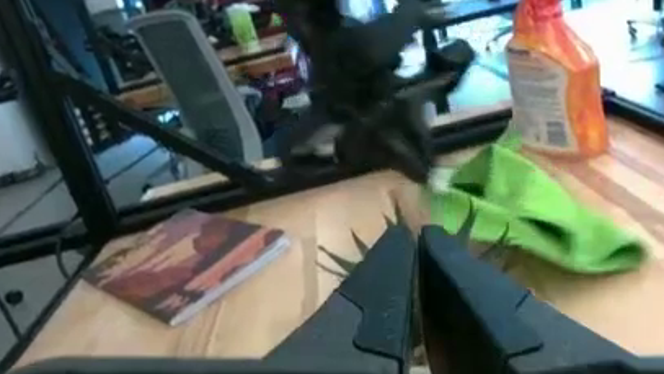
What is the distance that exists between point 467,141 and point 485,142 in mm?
26

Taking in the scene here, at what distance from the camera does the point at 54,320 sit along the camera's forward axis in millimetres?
590

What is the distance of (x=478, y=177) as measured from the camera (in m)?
0.567

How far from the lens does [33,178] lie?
3.854 meters

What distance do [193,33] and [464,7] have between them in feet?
4.236

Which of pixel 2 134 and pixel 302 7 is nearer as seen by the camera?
pixel 302 7

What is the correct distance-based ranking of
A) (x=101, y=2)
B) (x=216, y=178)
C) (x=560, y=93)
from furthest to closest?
(x=101, y=2)
(x=216, y=178)
(x=560, y=93)

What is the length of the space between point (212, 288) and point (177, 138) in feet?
0.895

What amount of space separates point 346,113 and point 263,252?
0.797ft

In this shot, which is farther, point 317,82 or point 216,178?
point 216,178

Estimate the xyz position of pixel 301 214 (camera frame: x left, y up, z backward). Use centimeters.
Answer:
(3.8, -3.4, -68.3)

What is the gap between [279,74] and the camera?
214.1 centimetres

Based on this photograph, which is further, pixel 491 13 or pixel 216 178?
pixel 491 13

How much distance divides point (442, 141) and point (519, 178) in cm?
22.9

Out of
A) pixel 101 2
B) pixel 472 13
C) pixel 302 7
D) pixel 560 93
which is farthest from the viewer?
pixel 101 2

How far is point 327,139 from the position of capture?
41.6 cm

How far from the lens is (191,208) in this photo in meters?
0.758

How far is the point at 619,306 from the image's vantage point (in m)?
0.382

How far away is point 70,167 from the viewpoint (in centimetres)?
71.4

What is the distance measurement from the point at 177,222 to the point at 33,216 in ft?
9.210

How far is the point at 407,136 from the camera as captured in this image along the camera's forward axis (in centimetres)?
40.9

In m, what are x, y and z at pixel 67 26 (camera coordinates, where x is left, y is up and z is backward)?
(1.354, 0.826, -2.814)

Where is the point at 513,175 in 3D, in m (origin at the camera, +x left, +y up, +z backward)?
(-0.185, 0.012, -0.532)
